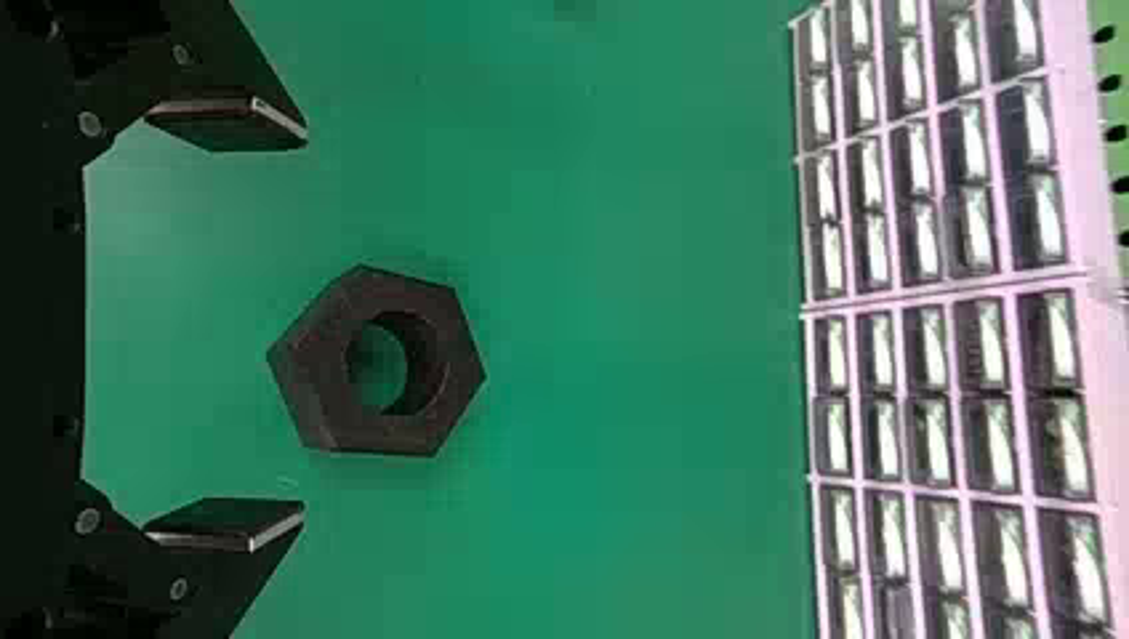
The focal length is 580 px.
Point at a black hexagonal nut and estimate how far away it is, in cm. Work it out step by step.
Pixel: (312, 382)
Edge pixels: (269, 354), (480, 366)
Size in the image = sqrt((480 - 269)^2 + (366 - 354)^2) = 211 px
True size ≈ 9.9 cm
Distance = focal length * true size / size in the image = 580 * 9.9 / 211 = 27.2 cm
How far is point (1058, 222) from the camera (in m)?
0.429
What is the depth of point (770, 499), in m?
0.524
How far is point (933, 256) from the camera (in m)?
0.493
